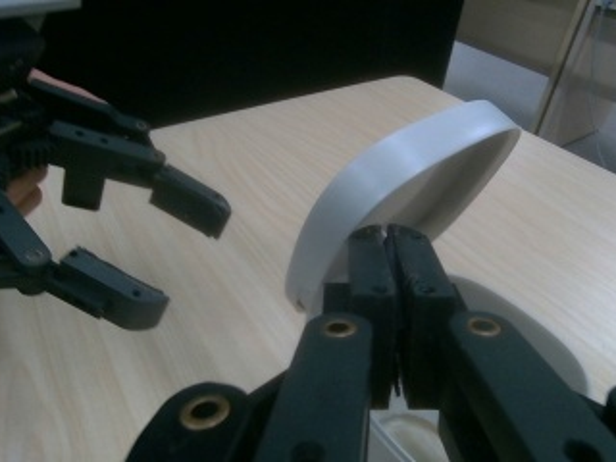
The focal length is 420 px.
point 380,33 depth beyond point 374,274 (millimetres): 1049
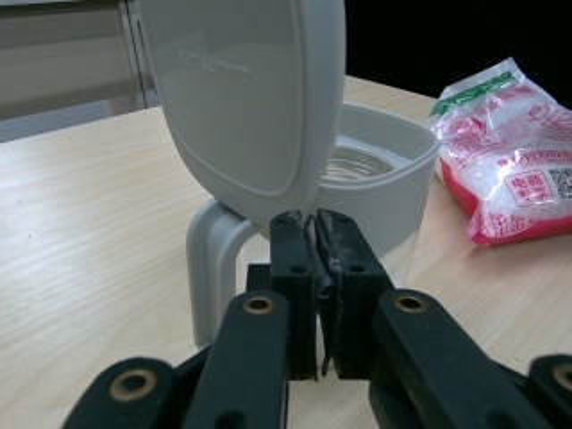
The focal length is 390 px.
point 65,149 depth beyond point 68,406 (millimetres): 229
